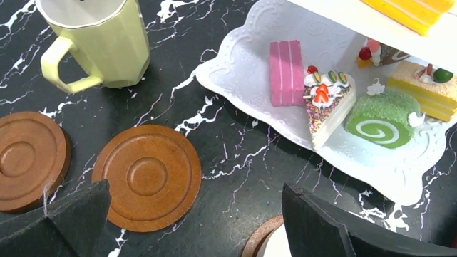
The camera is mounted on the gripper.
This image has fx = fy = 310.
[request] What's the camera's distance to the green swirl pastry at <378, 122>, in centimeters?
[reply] ~28.5 cm
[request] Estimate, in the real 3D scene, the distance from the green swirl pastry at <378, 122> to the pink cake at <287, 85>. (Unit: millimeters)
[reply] ~91 mm
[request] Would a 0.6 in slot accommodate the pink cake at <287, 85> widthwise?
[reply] no
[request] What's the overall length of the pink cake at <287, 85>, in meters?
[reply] ~0.069 m
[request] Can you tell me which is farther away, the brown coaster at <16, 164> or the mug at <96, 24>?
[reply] the brown coaster
